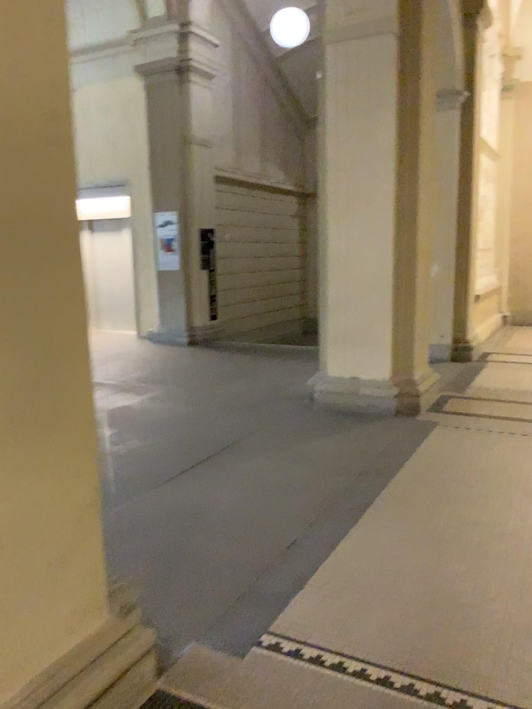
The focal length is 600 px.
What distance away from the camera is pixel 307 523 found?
3.08 meters

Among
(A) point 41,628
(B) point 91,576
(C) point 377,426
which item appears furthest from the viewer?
(C) point 377,426

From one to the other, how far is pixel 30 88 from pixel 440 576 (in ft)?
7.65

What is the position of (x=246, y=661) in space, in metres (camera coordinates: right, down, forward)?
(-0.07, 1.06, 2.03)

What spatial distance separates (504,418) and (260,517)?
2.60 metres

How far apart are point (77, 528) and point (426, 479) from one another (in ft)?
7.97

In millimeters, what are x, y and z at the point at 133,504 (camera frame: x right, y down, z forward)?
(-755, 854, 3355)

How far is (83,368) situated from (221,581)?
132 cm

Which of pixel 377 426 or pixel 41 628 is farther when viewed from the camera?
pixel 377 426

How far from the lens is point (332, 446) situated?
4.34 meters

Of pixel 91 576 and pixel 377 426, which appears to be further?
pixel 377 426

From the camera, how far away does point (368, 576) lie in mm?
2547

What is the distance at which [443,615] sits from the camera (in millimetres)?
2266

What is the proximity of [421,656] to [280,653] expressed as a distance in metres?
0.48

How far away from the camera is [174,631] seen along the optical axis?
2.24 m

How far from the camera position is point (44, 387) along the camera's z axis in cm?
159

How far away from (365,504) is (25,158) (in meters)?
2.51

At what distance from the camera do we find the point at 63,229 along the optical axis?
63.1 inches

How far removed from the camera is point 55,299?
1602 millimetres

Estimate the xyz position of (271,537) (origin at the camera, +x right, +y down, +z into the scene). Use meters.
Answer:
(0.02, 0.91, 2.94)

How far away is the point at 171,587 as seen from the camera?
8.35 feet

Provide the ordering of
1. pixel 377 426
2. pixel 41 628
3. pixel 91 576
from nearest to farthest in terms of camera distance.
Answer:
1. pixel 41 628
2. pixel 91 576
3. pixel 377 426
